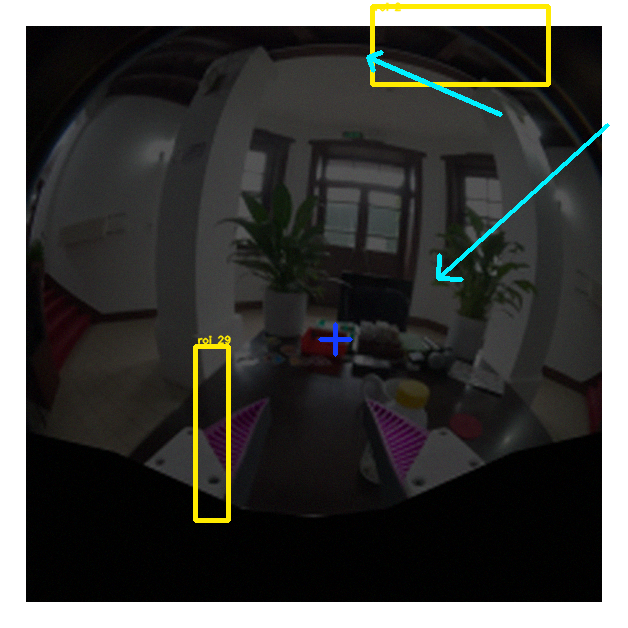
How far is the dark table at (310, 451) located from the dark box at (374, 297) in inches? about 38.0 inches
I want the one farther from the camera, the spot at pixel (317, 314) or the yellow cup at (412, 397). the spot at pixel (317, 314)
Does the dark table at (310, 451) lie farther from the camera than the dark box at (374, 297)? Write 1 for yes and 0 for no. 0
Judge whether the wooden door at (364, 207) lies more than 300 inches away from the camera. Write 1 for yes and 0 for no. 0
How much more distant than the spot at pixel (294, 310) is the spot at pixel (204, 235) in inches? about 17.4 inches
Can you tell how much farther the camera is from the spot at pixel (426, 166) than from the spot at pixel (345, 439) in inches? about 91.6 inches
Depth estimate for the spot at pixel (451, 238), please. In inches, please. about 26.0 inches
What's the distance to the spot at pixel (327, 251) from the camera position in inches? about 144.9 inches
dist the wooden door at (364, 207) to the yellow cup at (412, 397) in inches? about 146.4 inches
